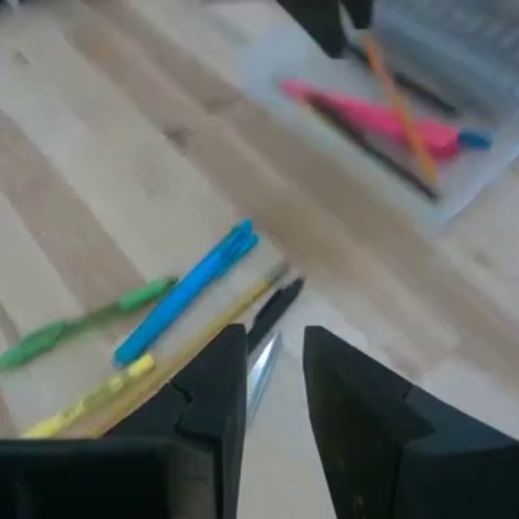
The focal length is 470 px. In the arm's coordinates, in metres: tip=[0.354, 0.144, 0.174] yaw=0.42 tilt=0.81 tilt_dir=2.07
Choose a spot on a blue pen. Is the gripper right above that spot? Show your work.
Blue pen: pixel (240, 240)
Where the gripper would land: (272, 430)
Offset right in the image ~ -0.018 m
Offset up in the image ~ 0.129 m
Image right, in the arm's axes = (cos(yaw), sin(yaw)) = (cos(0.42), sin(0.42)) = (0.913, 0.408)
Image up, in the arm's axes = (-sin(yaw), cos(yaw)) = (-0.408, 0.913)
Move = offset right * image right + offset up * image up = -0.018 * (0.913, 0.408) + 0.129 * (-0.408, 0.913) = (-0.069, 0.110) m
New position = tip + move = (0.354, 0.144) + (-0.069, 0.110) = (0.285, 0.254) m
Distance to move = sqrt((-0.069)**2 + 0.110**2) = 0.130 m
Lined up (within 0.02 m)? 0.130 >= 0.02, so no
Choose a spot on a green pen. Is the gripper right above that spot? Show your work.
Green pen: pixel (42, 339)
Where the gripper would land: (272, 430)
Offset right in the image ~ -0.153 m
Offset up in the image ~ 0.058 m
Image right, in the arm's axes = (cos(yaw), sin(yaw)) = (cos(0.42), sin(0.42)) = (0.913, 0.408)
Image up, in the arm's axes = (-sin(yaw), cos(yaw)) = (-0.408, 0.913)
Move = offset right * image right + offset up * image up = -0.153 * (0.913, 0.408) + 0.058 * (-0.408, 0.913) = (-0.163, -0.009) m
New position = tip + move = (0.354, 0.144) + (-0.163, -0.009) = (0.191, 0.135) m
Distance to move = sqrt((-0.163)**2 + (-0.009)**2) = 0.163 m
Lined up (within 0.02 m)? 0.163 >= 0.02, so no
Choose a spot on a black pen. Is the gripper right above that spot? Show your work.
Black pen: pixel (281, 297)
Where the gripper would land: (272, 430)
Offset right in the image ~ 0.010 m
Offset up in the image ~ 0.085 m
Image right, in the arm's axes = (cos(yaw), sin(yaw)) = (cos(0.42), sin(0.42)) = (0.913, 0.408)
Image up, in the arm's axes = (-sin(yaw), cos(yaw)) = (-0.408, 0.913)
Move = offset right * image right + offset up * image up = 0.010 * (0.913, 0.408) + 0.085 * (-0.408, 0.913) = (-0.026, 0.082) m
New position = tip + move = (0.354, 0.144) + (-0.026, 0.082) = (0.328, 0.226) m
Distance to move = sqrt((-0.026)**2 + 0.082**2) = 0.086 m
Lined up (within 0.02 m)? 0.086 >= 0.02, so no
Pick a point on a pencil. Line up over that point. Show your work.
Pencil: pixel (375, 52)
Where the gripper would land: (272, 430)
Offset right in the image ~ 0.098 m
Offset up in the image ~ 0.299 m
Image right, in the arm's axes = (cos(yaw), sin(yaw)) = (cos(0.42), sin(0.42)) = (0.913, 0.408)
Image up, in the arm's axes = (-sin(yaw), cos(yaw)) = (-0.408, 0.913)
Move = offset right * image right + offset up * image up = 0.098 * (0.913, 0.408) + 0.299 * (-0.408, 0.913) = (-0.033, 0.313) m
New position = tip + move = (0.354, 0.144) + (-0.033, 0.313) = (0.321, 0.457) m
Distance to move = sqrt((-0.033)**2 + 0.313**2) = 0.315 m
Lined up before the move (within 0.02 m)? 0.315 >= 0.02, so no
